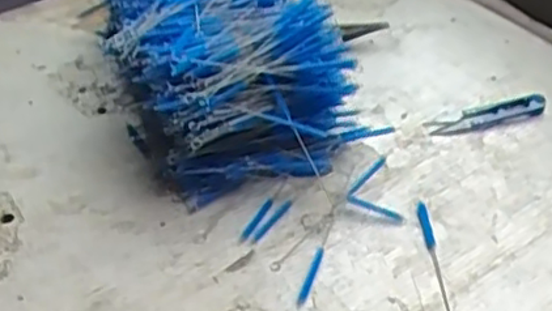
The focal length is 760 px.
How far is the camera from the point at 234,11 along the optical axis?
0.64 metres

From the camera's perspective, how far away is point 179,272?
549mm

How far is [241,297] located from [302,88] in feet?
0.56

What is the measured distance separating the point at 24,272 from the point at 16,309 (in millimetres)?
31

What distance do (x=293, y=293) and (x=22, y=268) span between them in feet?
0.66

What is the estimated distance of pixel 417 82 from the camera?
0.71 metres

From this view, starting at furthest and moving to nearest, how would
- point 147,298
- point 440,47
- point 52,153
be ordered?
point 440,47, point 52,153, point 147,298

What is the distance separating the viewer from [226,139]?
579 millimetres

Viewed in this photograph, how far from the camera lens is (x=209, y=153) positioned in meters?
0.58

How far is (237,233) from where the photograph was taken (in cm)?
57.2

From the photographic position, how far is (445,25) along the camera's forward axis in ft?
2.56

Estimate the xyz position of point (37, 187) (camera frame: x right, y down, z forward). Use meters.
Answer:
(-0.194, 0.026, 0.622)

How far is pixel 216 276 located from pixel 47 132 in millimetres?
248

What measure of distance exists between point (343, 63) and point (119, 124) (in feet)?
0.69

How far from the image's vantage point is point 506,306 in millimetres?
510

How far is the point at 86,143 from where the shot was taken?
0.67 meters

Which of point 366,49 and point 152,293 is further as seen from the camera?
point 366,49

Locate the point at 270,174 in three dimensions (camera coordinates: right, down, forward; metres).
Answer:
(-0.005, 0.015, 0.603)

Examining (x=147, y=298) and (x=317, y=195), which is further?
(x=317, y=195)

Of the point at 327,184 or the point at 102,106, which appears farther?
the point at 102,106

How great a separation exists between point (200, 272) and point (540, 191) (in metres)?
0.27

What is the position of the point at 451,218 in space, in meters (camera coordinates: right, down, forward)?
(0.132, 0.048, 0.571)

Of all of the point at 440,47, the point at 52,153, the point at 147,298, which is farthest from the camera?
the point at 440,47
